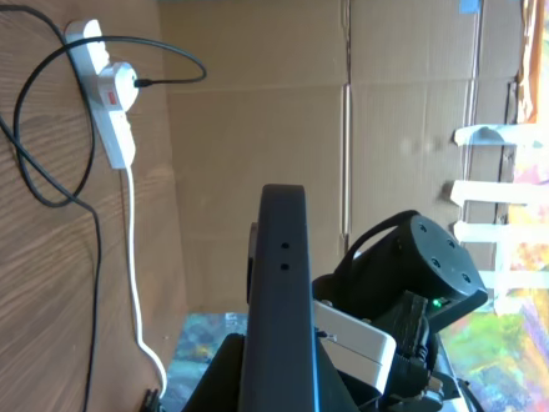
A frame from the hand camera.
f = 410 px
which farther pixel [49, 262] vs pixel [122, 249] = pixel [122, 249]
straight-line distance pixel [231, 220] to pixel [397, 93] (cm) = 52.7
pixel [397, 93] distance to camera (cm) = 101.4
